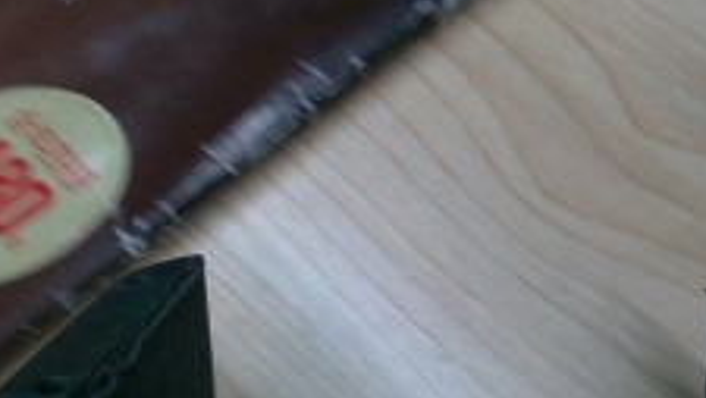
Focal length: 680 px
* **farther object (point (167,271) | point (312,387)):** point (312,387)
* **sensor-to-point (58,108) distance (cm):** 13.6
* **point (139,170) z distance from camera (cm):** 12.7
